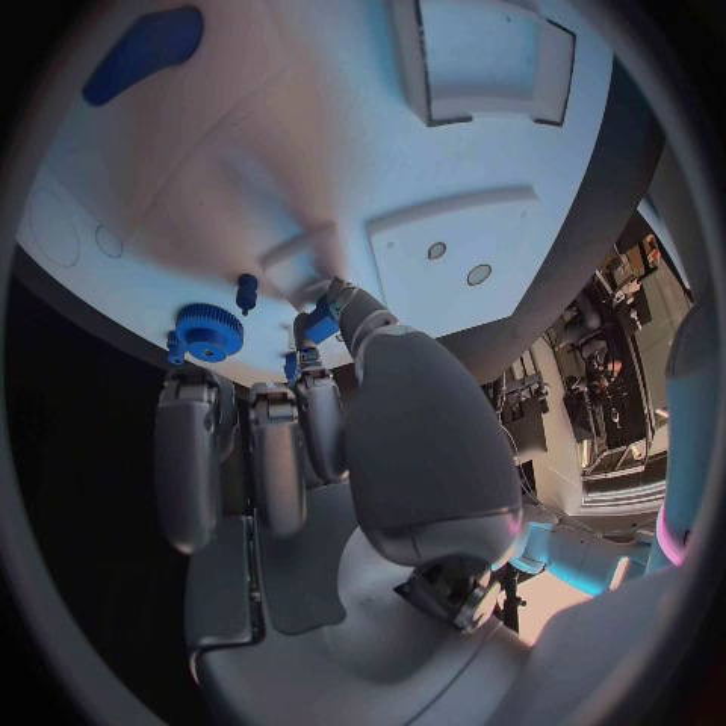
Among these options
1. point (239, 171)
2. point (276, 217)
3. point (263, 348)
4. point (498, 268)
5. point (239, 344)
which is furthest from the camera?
point (263, 348)

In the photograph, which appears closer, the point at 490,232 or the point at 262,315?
the point at 490,232

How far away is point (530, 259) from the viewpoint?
130mm

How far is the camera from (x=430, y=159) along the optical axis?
0.08 m

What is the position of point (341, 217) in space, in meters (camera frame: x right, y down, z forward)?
(-0.009, -0.065, 0.101)

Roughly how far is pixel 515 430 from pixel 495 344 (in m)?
1.12

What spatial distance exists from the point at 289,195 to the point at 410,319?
13.6 centimetres

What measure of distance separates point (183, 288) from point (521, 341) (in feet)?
1.56

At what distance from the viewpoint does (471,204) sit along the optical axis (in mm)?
92

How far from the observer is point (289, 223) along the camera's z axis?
97 millimetres

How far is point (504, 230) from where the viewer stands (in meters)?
0.10

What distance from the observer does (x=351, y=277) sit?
0.13m

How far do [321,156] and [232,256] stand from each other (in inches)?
2.84

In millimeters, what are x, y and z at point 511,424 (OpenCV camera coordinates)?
(988, 309, 1053)

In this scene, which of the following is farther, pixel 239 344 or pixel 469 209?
pixel 239 344

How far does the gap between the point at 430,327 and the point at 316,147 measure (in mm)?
173

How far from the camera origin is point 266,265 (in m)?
0.11

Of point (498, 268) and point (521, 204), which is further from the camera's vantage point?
point (498, 268)

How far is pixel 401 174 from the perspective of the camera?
84 millimetres

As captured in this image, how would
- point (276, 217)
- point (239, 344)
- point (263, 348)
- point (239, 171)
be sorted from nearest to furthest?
1. point (239, 171)
2. point (276, 217)
3. point (239, 344)
4. point (263, 348)

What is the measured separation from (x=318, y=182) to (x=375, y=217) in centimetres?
3.6

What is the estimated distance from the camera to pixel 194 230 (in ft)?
0.27

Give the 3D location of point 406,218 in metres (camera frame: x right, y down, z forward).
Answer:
(0.027, -0.065, 0.101)
